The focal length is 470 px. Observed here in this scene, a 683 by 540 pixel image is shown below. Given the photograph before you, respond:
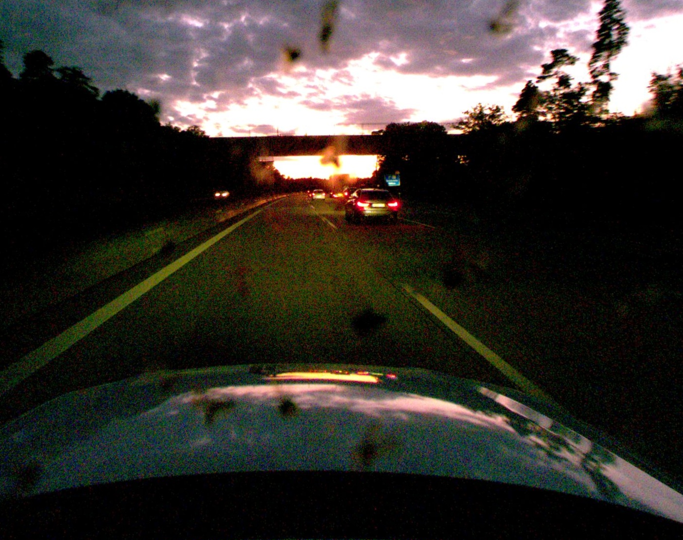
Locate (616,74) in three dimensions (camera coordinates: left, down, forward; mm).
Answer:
(-45624, -32244, 80425)

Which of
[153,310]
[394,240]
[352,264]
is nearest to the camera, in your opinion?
[153,310]

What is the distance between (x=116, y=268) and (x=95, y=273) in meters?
0.88

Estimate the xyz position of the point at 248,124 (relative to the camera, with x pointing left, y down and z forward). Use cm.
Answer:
(856, -1317, 4173)

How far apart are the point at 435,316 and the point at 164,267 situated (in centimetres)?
535

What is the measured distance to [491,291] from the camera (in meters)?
7.13

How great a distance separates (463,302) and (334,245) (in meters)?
6.22

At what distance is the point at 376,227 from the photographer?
17588 mm

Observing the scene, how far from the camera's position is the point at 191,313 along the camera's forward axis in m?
5.68

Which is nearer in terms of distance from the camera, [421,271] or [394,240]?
[421,271]

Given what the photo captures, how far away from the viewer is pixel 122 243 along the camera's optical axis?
896 cm

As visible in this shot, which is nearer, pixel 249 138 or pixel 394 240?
pixel 394 240

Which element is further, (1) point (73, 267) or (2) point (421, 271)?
(2) point (421, 271)

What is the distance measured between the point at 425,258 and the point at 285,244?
382cm

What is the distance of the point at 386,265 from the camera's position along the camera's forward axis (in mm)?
9235

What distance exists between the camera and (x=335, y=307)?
6058 mm

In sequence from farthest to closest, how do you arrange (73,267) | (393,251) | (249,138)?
1. (249,138)
2. (393,251)
3. (73,267)

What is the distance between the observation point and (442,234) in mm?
15138

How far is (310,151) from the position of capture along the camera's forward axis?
4416 centimetres

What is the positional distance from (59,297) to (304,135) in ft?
126

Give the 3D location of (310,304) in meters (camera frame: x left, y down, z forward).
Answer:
(0.40, 0.43, 6.19)

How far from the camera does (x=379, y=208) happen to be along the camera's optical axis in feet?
60.6

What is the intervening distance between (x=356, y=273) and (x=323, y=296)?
1.80 m
